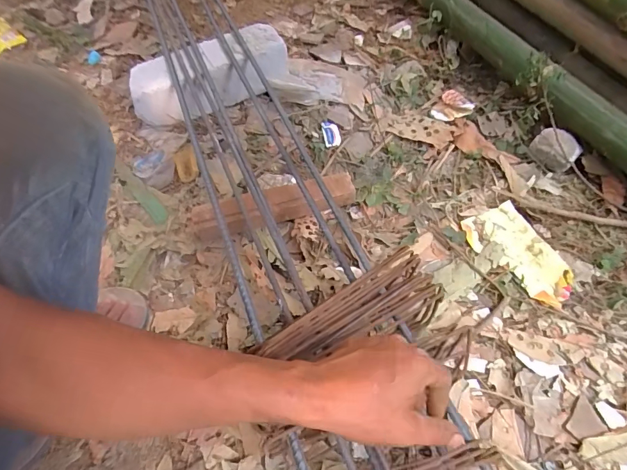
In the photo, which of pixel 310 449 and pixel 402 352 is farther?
pixel 310 449

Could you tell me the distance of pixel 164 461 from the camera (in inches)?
19.56

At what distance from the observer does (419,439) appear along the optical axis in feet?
1.026

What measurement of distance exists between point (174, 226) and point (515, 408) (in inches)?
23.72

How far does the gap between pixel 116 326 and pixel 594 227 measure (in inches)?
27.59

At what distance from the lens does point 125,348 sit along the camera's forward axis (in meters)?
0.291

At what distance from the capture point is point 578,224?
0.640 m

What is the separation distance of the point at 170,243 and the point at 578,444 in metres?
0.645

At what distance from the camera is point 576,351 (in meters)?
0.547

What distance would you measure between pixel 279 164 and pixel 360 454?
20.41 inches

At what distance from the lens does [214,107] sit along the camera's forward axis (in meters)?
0.707

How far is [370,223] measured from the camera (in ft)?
2.226

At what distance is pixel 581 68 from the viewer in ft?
2.260

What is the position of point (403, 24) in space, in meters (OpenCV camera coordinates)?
(0.219, -0.517, 0.948)

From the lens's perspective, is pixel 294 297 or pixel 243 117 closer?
pixel 294 297

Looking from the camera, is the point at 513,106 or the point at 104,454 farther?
the point at 513,106

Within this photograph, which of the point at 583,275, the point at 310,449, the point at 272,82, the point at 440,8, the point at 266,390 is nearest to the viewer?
the point at 266,390

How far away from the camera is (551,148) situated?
682 mm

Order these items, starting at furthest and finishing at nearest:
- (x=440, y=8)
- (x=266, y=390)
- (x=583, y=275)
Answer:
(x=440, y=8) > (x=583, y=275) > (x=266, y=390)

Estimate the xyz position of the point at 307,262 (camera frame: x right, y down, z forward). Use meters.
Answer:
(-0.010, 0.045, 0.624)

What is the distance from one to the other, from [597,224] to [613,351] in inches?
8.08

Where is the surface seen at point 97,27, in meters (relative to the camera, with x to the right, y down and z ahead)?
(-0.589, -0.564, 1.051)

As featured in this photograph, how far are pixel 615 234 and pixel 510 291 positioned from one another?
198 mm
